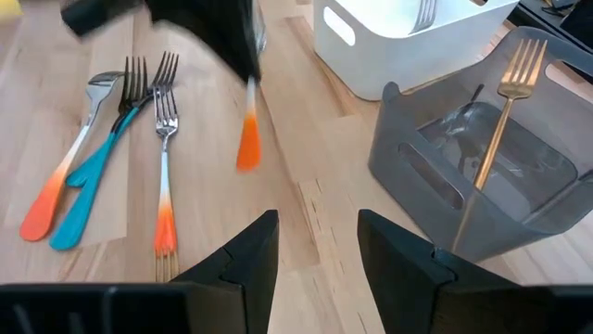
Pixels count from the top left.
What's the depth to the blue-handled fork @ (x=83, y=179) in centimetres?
25.6
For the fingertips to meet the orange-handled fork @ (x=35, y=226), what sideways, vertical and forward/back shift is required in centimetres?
left: 21.0, down: 6.7, forward: 10.4
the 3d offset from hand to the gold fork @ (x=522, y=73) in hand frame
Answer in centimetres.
right: 19.4, up: 4.2, forward: 18.5
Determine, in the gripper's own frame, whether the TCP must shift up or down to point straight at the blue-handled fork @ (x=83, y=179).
down
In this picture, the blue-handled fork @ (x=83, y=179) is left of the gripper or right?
left
